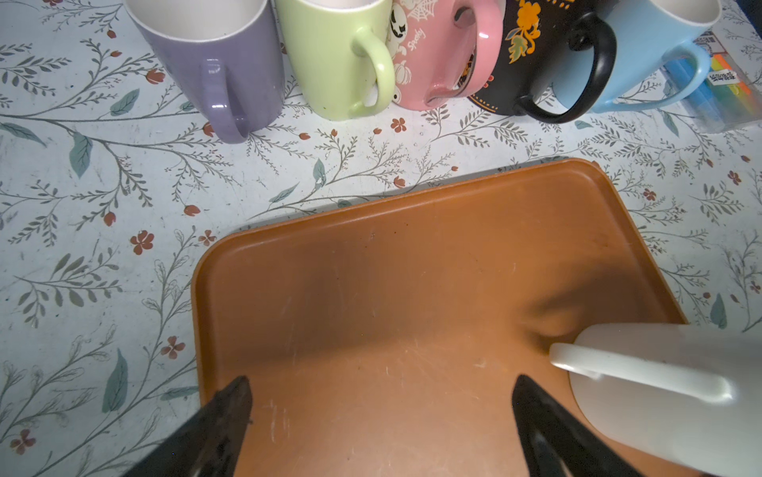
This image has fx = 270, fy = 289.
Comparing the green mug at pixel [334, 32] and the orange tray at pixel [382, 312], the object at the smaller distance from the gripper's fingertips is the orange tray.
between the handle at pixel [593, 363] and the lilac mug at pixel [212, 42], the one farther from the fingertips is the lilac mug.
